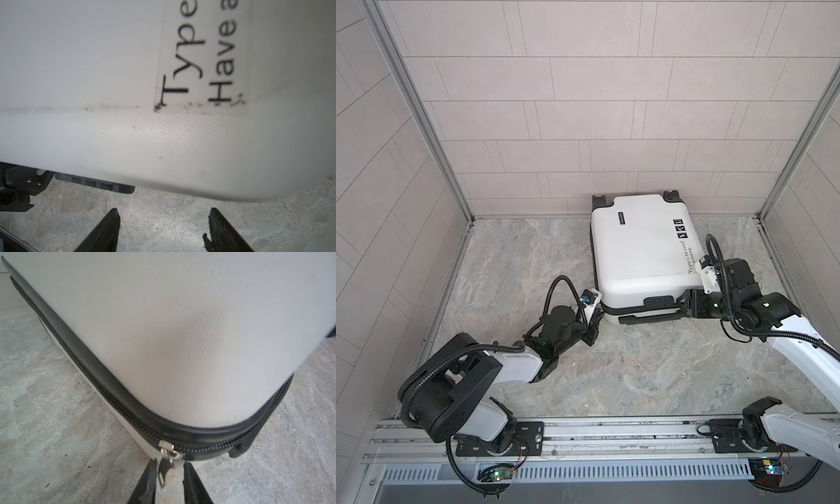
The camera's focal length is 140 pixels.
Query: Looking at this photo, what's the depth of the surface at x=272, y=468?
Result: about 6.6 inches
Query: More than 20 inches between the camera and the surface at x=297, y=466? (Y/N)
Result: N
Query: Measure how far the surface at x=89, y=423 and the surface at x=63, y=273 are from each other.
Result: about 6.3 inches
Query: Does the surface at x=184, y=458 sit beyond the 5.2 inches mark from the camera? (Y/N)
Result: N
